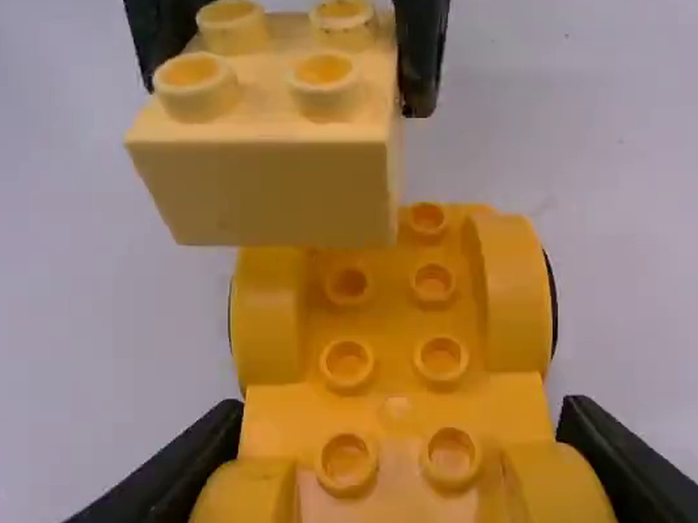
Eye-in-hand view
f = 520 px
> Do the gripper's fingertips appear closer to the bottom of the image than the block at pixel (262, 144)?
Yes
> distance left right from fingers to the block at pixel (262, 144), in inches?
Left by 0.7 inches
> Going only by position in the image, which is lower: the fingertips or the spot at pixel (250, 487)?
The spot at pixel (250, 487)
